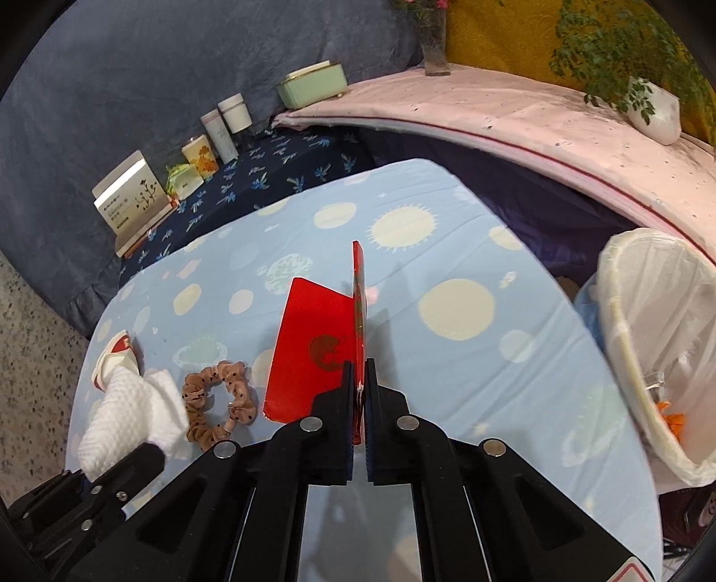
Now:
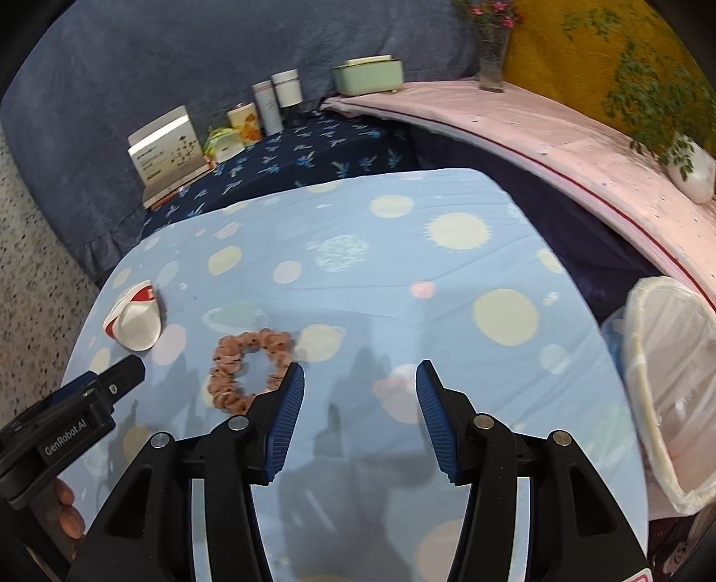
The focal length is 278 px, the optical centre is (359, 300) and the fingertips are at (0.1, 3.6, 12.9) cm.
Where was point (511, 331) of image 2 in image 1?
[465, 323]
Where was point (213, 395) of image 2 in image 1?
[186, 430]
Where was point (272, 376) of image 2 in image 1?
[231, 406]
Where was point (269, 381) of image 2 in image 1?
[230, 411]
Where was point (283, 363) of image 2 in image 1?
[238, 392]
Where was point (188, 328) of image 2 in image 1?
[162, 370]
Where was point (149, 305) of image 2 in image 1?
[125, 354]
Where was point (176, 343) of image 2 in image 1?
[154, 386]
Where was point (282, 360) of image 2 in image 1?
[237, 390]
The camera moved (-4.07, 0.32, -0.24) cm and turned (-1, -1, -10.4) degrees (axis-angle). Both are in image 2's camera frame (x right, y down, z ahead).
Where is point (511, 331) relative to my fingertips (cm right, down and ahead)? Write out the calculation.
Same point in image 1: (465, 323)
Lens distortion: too large to triangulate
Depth by eye ≈ 18.4 cm
Right of the camera ≈ 11.3 cm
Down from the camera ≈ 2.2 cm
Offset = (right, down, depth) - fingertips = (11.3, 2.2, 18.4) - (0.1, 3.6, 12.9) = (11.2, -1.4, 5.5) cm
Would closing now pinch that exact spot? no
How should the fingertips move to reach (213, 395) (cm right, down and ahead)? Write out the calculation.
Same point in image 1: (186, 430)
Lens distortion: too large to triangulate
Depth by eye ≈ 17.4 cm
Right of the camera ≈ -10.7 cm
Down from the camera ≈ 6.9 cm
Offset = (right, down, depth) - fingertips = (-10.7, 6.9, 17.4) - (0.1, 3.6, 12.9) = (-10.8, 3.3, 4.5) cm
Would closing now pinch that exact spot? no
